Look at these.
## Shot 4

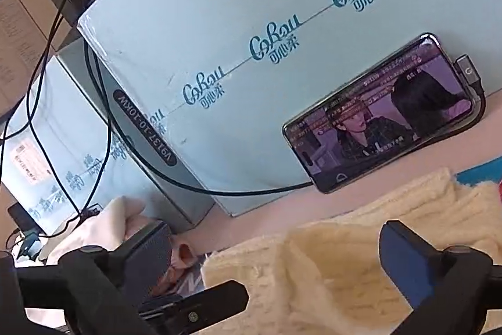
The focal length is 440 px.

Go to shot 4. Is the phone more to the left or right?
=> Right.
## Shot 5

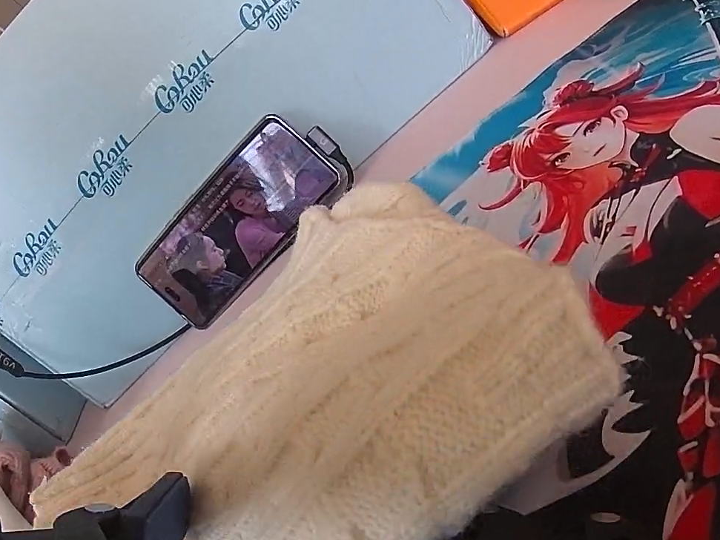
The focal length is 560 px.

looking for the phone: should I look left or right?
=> Left.
